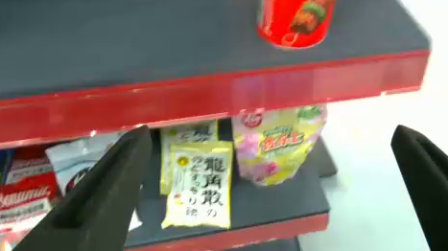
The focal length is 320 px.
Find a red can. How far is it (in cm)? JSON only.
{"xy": [294, 13], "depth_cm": 25.9}
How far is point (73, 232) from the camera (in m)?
0.076
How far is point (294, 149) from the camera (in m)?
0.625
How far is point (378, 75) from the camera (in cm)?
30.1
